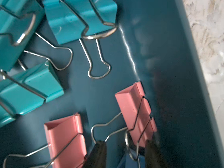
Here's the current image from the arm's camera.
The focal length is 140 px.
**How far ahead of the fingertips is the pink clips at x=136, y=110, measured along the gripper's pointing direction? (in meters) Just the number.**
0.031

